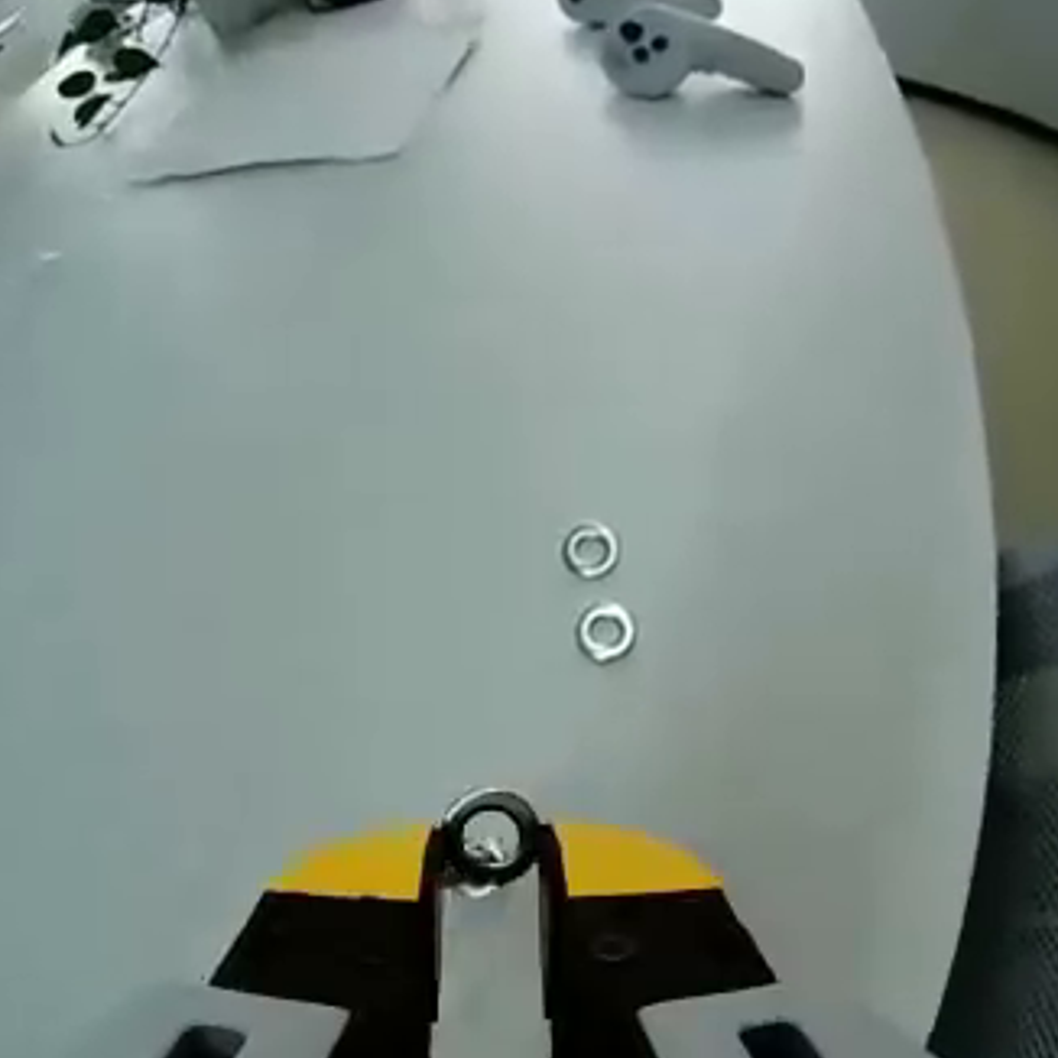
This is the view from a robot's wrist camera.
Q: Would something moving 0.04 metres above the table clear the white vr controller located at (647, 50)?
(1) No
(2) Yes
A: 1
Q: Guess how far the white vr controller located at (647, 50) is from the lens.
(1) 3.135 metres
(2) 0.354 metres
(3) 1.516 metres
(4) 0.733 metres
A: 2
